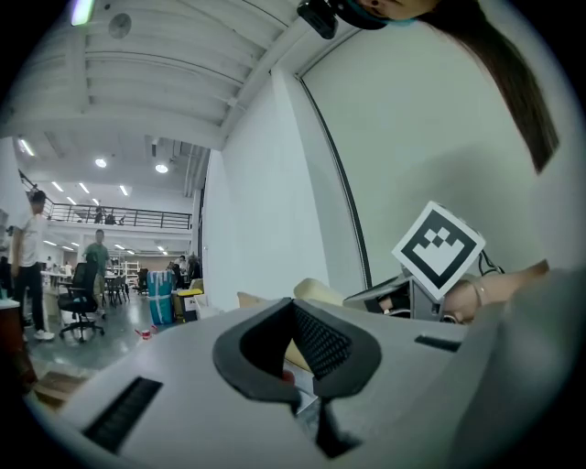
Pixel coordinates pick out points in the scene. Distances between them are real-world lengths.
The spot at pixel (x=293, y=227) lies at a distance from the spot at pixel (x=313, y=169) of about 0.216m.
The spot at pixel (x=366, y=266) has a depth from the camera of 0.491m.
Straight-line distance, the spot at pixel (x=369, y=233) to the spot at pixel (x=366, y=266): 0.129m.
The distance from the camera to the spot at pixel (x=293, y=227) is 0.469m.
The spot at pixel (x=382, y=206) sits 0.469m from the camera.
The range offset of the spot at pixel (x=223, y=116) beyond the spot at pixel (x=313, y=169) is 1.003m.
